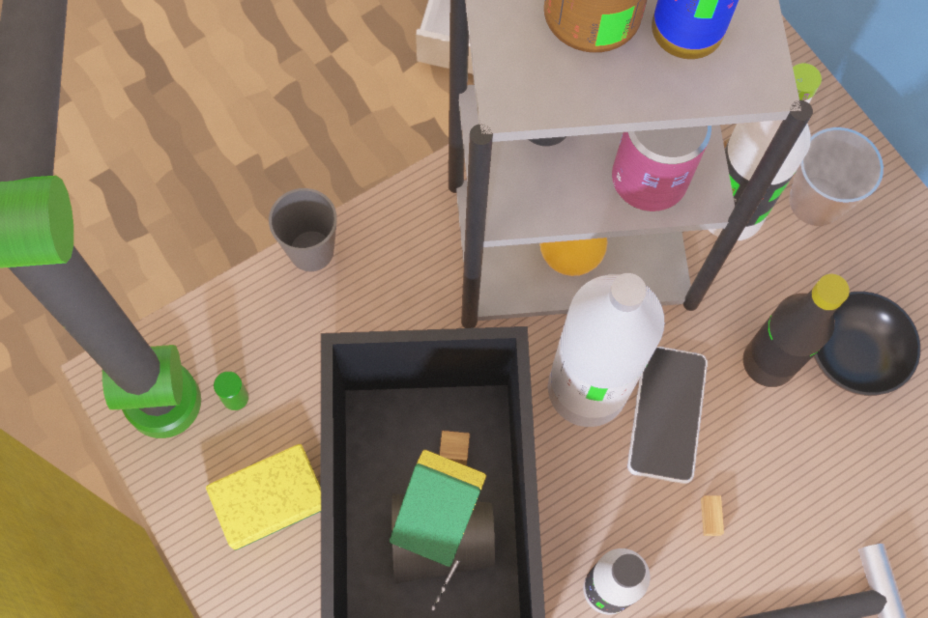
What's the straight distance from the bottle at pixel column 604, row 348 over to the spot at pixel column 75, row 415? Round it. The distance of the bottle at pixel column 604, row 348 from the spot at pixel column 75, row 415 is about 1.3 m.
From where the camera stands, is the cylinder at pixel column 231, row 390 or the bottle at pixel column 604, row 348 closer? The cylinder at pixel column 231, row 390 and the bottle at pixel column 604, row 348 differ in depth, and the closer of them is the bottle.
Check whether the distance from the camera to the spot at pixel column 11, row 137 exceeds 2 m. No.
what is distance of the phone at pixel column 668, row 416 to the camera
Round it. The range from the camera to the phone at pixel column 668, row 416 is 1.3 m.
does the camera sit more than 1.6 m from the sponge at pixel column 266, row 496 No.
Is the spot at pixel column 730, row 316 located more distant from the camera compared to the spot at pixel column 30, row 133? Yes.
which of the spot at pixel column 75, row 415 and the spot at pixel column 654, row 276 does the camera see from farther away Between the spot at pixel column 75, row 415 and the spot at pixel column 654, row 276, the object deeper in the scene is the spot at pixel column 75, row 415.
